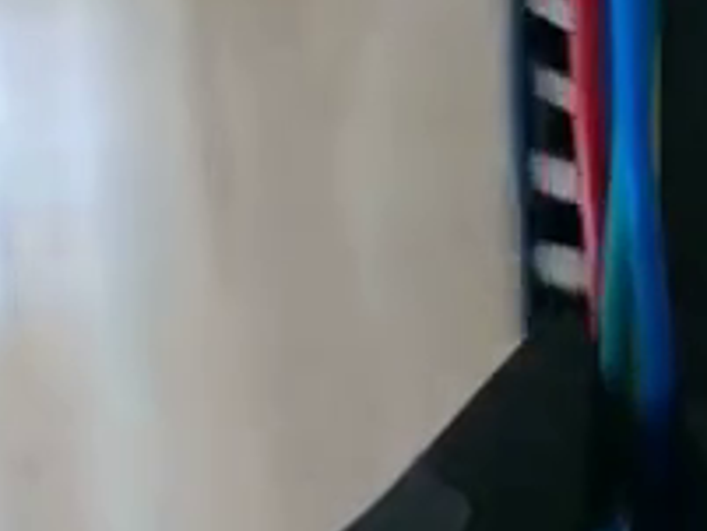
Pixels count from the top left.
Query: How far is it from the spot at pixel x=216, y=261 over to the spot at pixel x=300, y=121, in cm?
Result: Approximately 3.7 cm
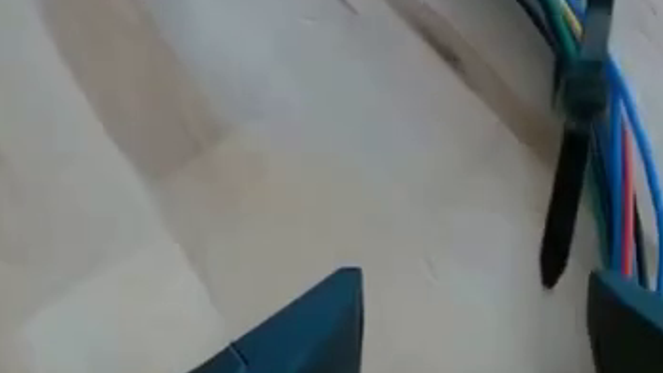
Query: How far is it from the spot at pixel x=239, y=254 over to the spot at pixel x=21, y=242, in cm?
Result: Approximately 6.0 cm
